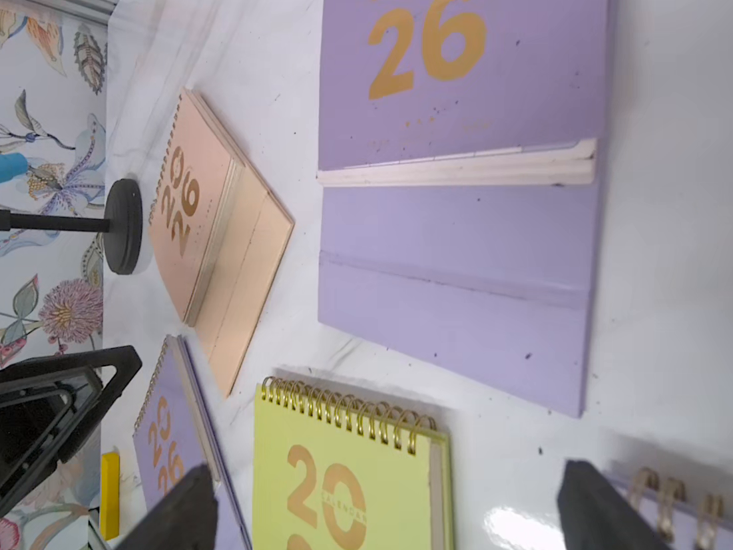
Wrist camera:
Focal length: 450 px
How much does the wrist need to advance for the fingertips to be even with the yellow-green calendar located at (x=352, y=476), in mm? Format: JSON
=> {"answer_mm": 83}
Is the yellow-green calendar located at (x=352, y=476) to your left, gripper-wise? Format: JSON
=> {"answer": true}
